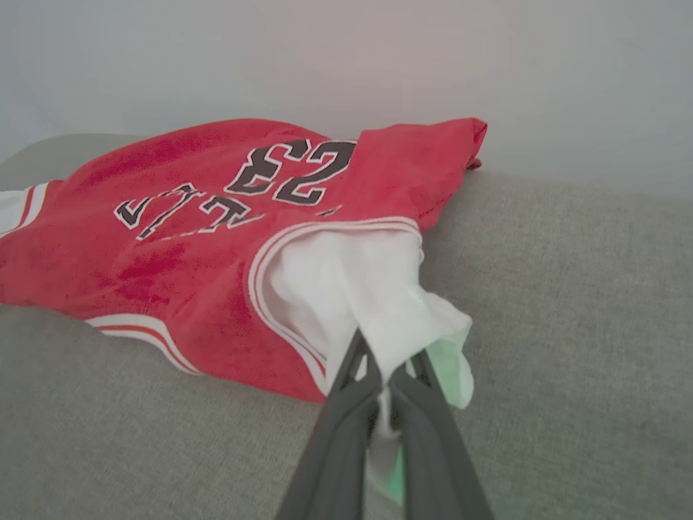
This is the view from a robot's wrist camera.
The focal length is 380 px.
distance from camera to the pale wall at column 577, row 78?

That's 12 in.

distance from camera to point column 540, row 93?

That's 13 in.

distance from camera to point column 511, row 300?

That's 8 in.

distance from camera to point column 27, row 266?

That's 11 in.

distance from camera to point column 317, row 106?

That's 17 in.

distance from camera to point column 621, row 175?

That's 14 in.

